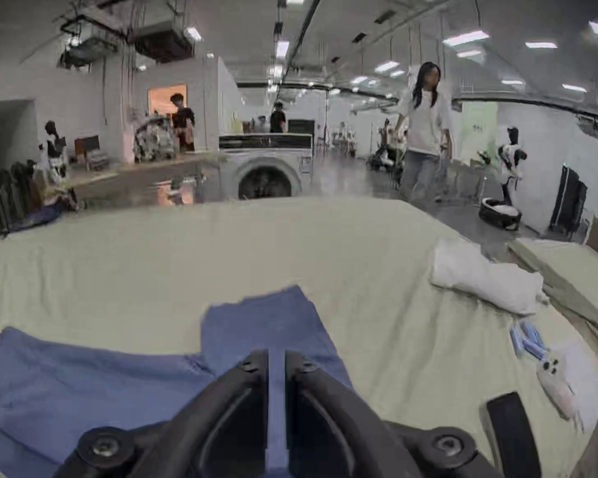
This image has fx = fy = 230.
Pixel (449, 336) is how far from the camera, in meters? Roughly 0.328 m from the viewpoint.
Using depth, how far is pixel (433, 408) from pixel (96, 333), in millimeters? That's roughly 524 mm.
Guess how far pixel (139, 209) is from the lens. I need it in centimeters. Its depth is about 83.3 cm.
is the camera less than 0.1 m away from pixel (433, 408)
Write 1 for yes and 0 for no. 0
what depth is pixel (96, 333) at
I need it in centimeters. Looks like 27.1 cm.
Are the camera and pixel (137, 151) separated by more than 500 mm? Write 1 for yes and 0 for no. 1
